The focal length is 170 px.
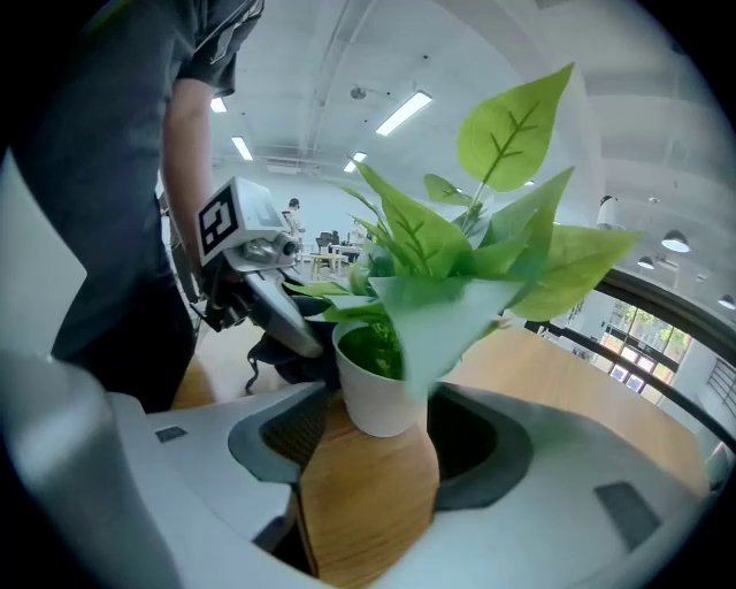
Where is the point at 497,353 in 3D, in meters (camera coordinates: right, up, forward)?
(0.269, -0.122, 0.309)

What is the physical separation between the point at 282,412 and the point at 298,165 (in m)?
5.451

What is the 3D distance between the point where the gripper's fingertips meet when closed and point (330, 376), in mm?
69

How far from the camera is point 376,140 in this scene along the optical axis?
10.454 feet

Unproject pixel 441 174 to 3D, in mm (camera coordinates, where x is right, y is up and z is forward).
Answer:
(2071, 3557, 4238)

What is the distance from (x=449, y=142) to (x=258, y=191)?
4.556 meters

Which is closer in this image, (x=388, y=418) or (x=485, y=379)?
(x=388, y=418)

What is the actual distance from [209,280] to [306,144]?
496.1 centimetres

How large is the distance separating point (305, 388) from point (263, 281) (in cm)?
11.3

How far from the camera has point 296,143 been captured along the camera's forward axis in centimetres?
316.3

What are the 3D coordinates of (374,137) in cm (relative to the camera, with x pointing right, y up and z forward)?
(9.8, 353.5, 306.2)

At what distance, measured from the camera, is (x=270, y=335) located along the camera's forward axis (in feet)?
0.479

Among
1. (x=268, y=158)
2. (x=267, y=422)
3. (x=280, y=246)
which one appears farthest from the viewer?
(x=268, y=158)

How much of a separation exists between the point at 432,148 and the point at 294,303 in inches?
191.44

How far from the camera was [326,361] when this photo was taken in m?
0.159

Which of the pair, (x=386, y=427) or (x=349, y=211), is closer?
(x=386, y=427)

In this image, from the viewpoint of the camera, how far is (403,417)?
0.449ft

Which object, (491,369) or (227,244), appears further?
(491,369)

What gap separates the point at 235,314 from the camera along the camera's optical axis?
0.161 m

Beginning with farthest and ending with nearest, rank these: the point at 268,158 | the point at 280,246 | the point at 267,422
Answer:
the point at 268,158 > the point at 280,246 > the point at 267,422

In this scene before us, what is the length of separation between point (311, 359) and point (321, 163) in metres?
5.286

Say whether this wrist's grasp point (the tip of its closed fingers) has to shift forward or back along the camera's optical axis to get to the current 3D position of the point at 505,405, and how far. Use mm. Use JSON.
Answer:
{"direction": "back", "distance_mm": 48}

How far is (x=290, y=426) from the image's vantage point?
0.233 ft

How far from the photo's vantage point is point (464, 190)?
4208 mm

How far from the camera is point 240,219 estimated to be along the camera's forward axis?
0.424 feet

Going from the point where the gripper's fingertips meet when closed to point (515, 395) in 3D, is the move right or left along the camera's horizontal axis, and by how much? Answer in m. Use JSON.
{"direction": "right", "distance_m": 0.229}

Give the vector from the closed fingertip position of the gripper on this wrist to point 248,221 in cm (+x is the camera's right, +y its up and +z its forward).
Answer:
(-10.7, 12.4, 3.0)
